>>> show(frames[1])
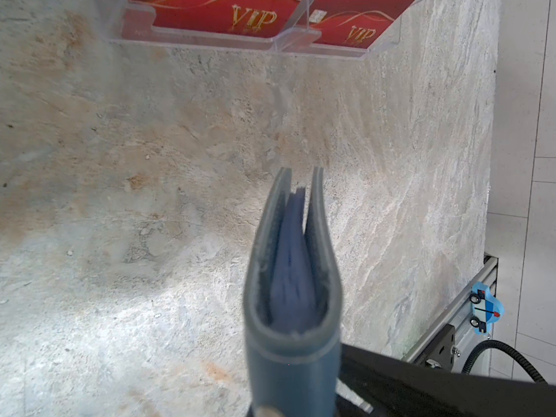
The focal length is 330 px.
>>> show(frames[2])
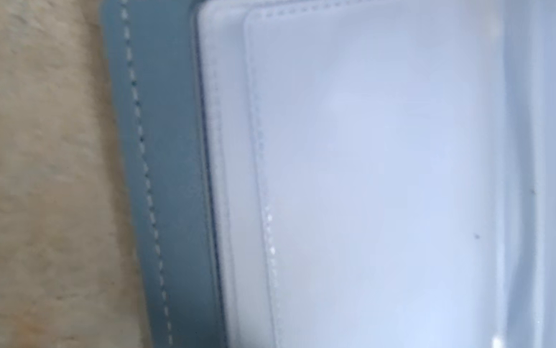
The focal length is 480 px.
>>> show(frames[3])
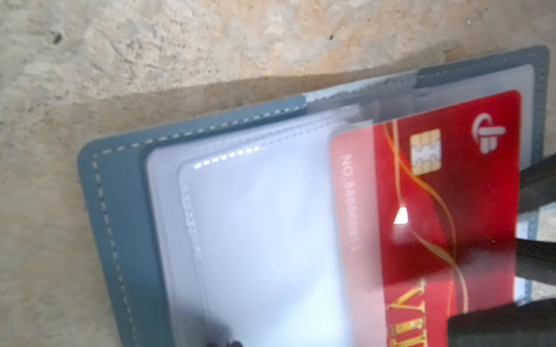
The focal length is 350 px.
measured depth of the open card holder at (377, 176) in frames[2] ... 0.104 m
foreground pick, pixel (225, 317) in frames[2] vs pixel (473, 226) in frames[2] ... pixel (225, 317) in frames[2]
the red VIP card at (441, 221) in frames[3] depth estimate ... 0.109 m
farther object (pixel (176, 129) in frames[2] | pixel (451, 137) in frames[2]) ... pixel (451, 137) in frames[2]
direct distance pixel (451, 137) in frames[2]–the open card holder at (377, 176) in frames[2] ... 0.021 m
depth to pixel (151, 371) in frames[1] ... 0.184 m
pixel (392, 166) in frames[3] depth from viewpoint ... 0.100 m
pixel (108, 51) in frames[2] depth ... 0.077 m
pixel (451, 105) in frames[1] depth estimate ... 0.396 m
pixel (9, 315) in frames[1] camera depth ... 0.140 m
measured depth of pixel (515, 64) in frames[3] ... 0.135 m
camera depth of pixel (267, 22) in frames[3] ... 0.093 m
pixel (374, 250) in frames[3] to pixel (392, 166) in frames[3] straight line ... 0.024 m
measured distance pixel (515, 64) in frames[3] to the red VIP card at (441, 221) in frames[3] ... 0.065 m
